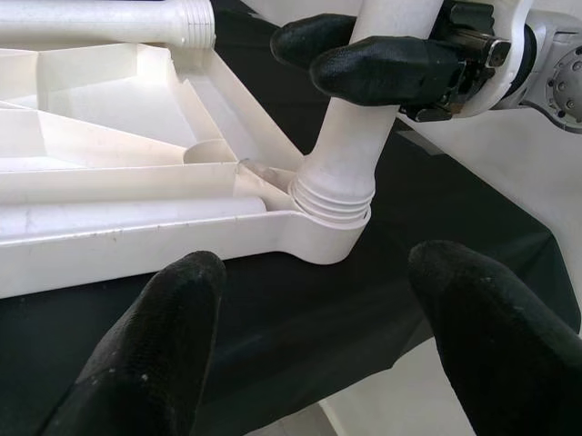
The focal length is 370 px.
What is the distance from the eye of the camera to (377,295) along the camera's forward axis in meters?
0.25

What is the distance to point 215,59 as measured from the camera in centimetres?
40.9

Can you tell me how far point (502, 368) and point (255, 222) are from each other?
6.54 inches

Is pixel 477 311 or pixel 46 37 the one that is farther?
pixel 46 37

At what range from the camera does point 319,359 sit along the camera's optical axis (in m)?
0.22

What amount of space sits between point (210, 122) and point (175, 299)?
9.73 inches

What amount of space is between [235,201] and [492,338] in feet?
0.59

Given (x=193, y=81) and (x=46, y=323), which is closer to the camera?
(x=46, y=323)

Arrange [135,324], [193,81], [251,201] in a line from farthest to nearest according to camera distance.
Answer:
[193,81]
[251,201]
[135,324]

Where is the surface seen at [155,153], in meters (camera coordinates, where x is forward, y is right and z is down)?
(0.244, -0.091, -0.043)

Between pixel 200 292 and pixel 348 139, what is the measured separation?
141mm

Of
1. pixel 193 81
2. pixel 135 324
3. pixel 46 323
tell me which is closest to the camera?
pixel 135 324

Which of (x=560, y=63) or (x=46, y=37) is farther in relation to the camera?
(x=46, y=37)

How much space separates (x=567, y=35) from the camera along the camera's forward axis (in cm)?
20.3

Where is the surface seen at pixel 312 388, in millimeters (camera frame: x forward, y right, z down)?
(227, 11, 104)

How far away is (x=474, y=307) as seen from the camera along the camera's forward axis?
0.239 feet

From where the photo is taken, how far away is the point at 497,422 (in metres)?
0.07

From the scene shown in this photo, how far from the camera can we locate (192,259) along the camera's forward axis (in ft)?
0.30

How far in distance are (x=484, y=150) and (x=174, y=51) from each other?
1.171 ft

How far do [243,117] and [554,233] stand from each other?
0.34 metres

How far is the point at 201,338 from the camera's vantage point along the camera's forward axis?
0.08m

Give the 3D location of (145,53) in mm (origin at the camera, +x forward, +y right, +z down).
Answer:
(370, -149, -166)

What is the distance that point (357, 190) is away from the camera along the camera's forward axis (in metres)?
0.22
